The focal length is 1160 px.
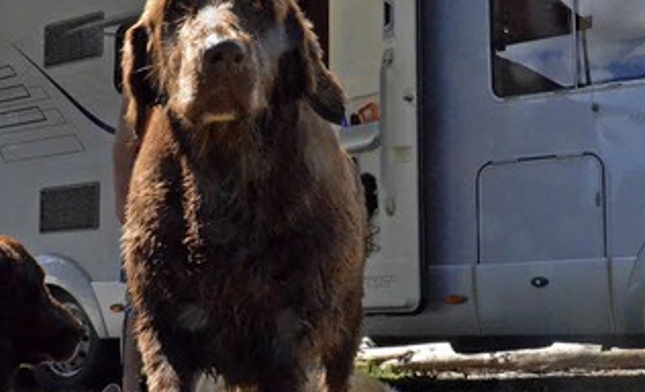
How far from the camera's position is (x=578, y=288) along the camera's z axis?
6475mm

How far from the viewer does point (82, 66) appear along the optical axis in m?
8.97

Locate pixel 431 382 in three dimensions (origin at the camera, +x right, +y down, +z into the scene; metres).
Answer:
(0.82, 1.40, 8.68)

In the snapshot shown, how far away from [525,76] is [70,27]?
394 cm

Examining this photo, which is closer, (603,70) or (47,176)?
(603,70)

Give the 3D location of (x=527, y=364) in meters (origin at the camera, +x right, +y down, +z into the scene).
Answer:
(1.62, 1.33, 9.10)

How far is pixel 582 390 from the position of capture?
7551mm

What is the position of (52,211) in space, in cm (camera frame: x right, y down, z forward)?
(-207, 12, 912)

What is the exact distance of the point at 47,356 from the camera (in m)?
3.71

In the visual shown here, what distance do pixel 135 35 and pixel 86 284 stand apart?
18.0 feet

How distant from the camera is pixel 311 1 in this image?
7.72 meters

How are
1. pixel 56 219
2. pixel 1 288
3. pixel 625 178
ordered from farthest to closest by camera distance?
pixel 56 219 → pixel 625 178 → pixel 1 288

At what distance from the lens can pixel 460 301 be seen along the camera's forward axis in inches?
272

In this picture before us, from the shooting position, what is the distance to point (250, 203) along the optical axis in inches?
122

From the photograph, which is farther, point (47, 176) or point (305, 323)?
point (47, 176)

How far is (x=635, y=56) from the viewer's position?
640cm

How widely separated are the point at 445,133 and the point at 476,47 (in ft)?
1.80

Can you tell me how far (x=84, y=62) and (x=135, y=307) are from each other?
595 cm

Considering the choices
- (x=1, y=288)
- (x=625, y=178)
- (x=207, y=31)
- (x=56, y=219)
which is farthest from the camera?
(x=56, y=219)

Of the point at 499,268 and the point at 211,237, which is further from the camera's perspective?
the point at 499,268

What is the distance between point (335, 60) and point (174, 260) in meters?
4.35

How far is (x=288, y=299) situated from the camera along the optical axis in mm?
3130

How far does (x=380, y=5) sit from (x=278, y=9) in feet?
12.9
